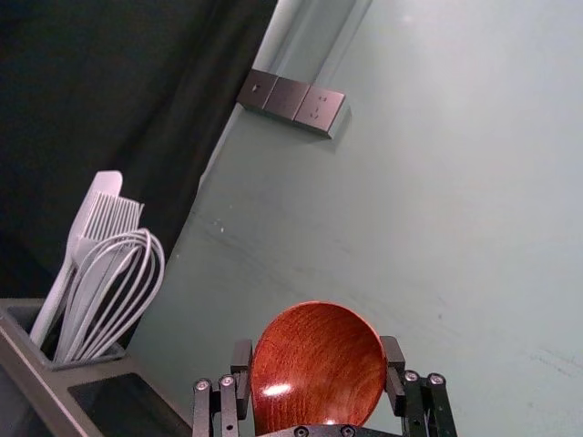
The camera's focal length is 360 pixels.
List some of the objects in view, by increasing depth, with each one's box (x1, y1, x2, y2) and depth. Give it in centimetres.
1. gray utensil holder: [0, 299, 126, 371], 22.4 cm
2. white brush: [55, 193, 142, 361], 23.2 cm
3. white spatula: [30, 171, 123, 347], 25.3 cm
4. gray power socket: [237, 70, 350, 138], 75.2 cm
5. black curtain: [0, 0, 276, 297], 76.9 cm

